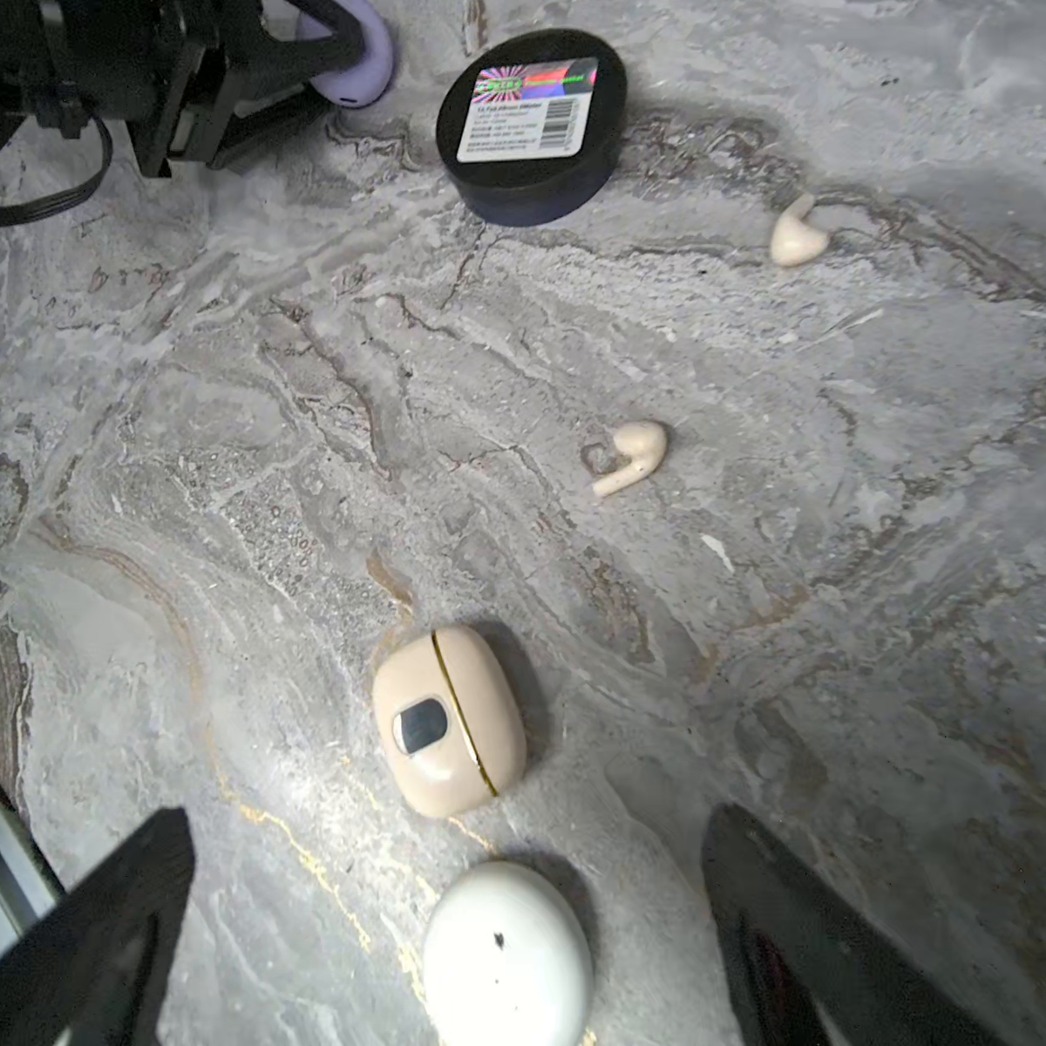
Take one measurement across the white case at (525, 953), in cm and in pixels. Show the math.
Actual size ≈ 4.8 cm
Opposite edges: (424, 953), (591, 953)
Size in the image = 591 - 424 = 167 px
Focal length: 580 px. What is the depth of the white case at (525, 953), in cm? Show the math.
Depth = focal length × actual size / size in the image = 580 × 4.8 / 167 = 16.7 cm
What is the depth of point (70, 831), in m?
0.237
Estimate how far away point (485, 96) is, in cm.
25.9
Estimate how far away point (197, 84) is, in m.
0.233
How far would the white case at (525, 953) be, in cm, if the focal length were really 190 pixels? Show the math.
Depth = focal length × actual size / size in the image = 190 × 4.8 / 167 = 5.5 cm
